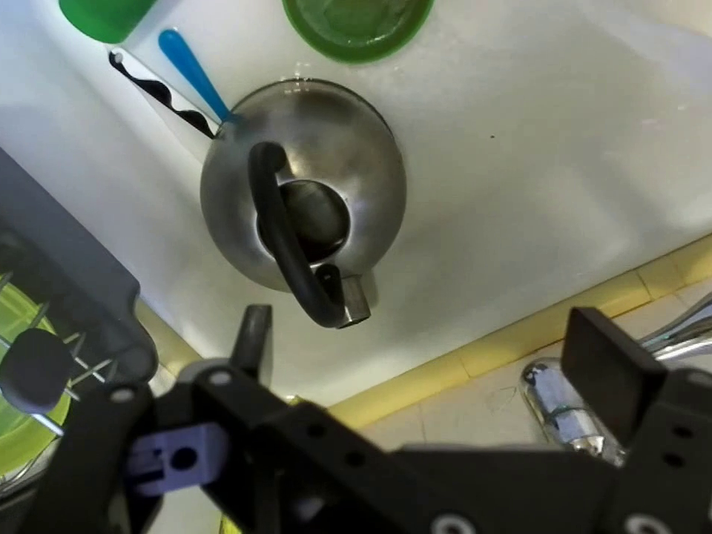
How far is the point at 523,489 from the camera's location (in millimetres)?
89

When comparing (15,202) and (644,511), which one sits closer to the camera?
(644,511)

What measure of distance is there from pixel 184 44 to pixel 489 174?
1.040 feet

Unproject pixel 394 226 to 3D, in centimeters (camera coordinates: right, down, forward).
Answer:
(3.5, -3.7, 49.8)

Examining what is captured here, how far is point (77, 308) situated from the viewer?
0.378 meters

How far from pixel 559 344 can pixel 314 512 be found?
42.0cm

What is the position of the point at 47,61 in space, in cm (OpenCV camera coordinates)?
(-25.9, -17.3, 43.8)

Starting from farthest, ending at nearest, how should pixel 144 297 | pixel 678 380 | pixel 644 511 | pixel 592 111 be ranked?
1. pixel 592 111
2. pixel 144 297
3. pixel 678 380
4. pixel 644 511

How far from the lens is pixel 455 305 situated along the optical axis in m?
0.494

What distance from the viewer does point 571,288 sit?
468 mm

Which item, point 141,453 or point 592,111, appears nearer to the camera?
point 141,453

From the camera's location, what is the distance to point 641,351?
0.441 feet

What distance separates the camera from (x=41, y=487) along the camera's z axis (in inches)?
3.18

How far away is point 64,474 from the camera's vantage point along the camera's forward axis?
8.3cm

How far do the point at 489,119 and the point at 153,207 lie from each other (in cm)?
32.8

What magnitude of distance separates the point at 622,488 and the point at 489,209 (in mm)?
491

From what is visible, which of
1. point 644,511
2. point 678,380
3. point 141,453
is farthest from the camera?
point 678,380

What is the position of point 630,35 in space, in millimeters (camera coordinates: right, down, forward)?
(239, -203, 499)

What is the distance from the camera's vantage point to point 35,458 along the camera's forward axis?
0.396 meters

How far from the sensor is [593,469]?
0.308ft

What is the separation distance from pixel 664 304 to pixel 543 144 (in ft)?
0.631

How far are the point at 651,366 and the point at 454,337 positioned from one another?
0.366m
